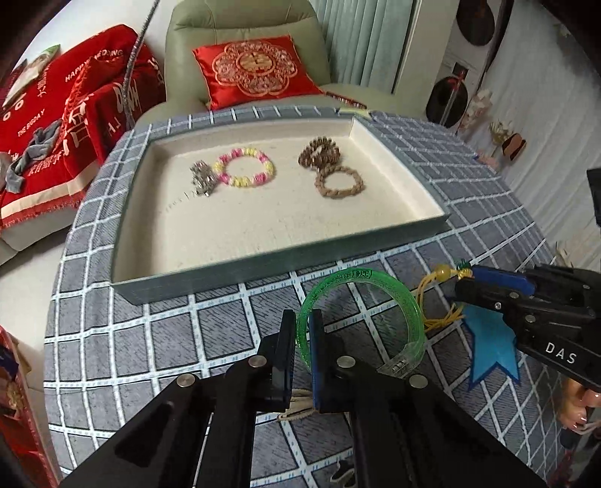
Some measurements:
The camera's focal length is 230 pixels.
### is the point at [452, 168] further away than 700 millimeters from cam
nope

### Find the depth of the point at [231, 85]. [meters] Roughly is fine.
0.59 meters

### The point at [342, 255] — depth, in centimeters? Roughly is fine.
18 centimeters

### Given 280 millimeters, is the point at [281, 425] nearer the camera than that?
yep

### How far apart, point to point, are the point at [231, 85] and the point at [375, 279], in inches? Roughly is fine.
31 inches

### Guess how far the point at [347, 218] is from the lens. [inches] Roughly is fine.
8 inches

